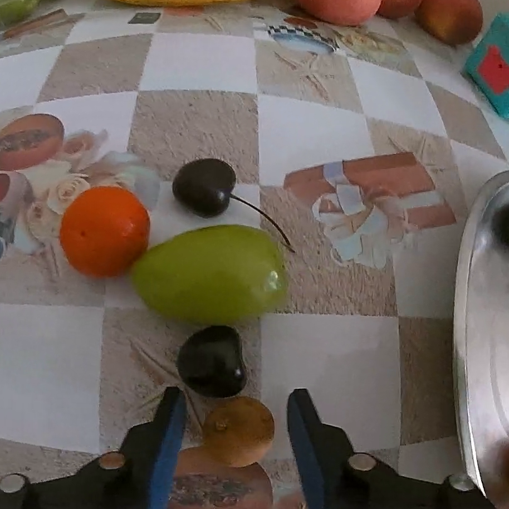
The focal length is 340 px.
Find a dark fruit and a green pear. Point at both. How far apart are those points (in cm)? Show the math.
Dark fruit: at (209, 357), depth ≈ 11.9 cm
Green pear: at (215, 274), depth ≈ 11.3 cm
Offset in the image plane ≈ 2.9 cm
Depth offset = 11.9 − 11.3 = 0.6 cm
Straight-line distance = √(offset in the image plane² + depth offset²) = √(2.9² + 0.6²) = 3.0 cm
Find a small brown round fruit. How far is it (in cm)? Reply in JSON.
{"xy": [237, 430], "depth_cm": 11.1}
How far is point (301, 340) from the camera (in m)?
0.143
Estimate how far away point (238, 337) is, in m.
0.124
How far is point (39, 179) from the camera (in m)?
0.147
